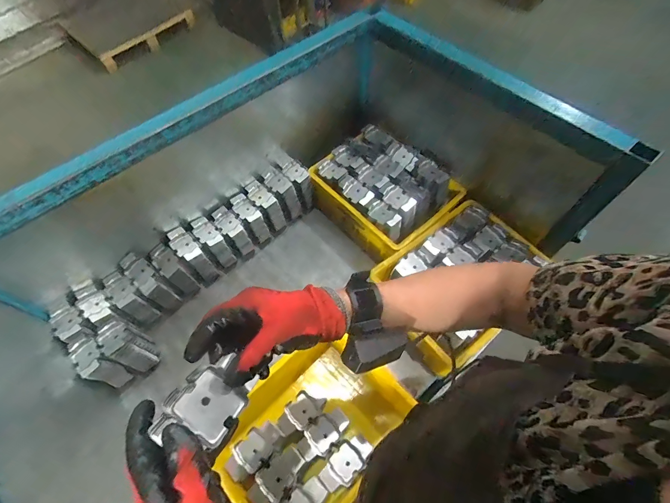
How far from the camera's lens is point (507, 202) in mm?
812

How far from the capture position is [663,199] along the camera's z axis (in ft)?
1.883

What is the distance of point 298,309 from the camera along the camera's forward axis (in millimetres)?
333

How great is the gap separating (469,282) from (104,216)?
2.560 feet

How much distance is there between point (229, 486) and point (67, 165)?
616mm

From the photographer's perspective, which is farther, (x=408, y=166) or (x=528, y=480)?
(x=408, y=166)

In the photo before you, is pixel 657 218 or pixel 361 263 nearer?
pixel 657 218

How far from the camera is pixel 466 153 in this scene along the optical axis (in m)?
0.806

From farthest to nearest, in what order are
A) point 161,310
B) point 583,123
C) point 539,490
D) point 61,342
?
point 161,310 → point 61,342 → point 583,123 → point 539,490

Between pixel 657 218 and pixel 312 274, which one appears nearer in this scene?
pixel 657 218

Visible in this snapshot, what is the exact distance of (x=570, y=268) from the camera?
1.000ft

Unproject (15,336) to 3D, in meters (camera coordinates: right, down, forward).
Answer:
(-0.573, 0.153, 0.611)

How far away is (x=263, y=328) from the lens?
0.322 meters

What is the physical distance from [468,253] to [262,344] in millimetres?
580

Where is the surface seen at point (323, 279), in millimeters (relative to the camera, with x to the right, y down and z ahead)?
(-30, 71, 877)

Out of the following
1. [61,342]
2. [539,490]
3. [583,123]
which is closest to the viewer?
[539,490]

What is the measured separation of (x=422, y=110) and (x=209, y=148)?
1.794ft

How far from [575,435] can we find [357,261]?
2.305 feet

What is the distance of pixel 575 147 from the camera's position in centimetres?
60.8

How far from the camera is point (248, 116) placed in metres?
0.873

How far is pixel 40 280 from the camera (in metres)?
0.703

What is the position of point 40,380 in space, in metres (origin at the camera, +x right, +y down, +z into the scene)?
(-0.495, 0.218, 0.574)

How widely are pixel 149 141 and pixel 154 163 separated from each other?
0.218 metres
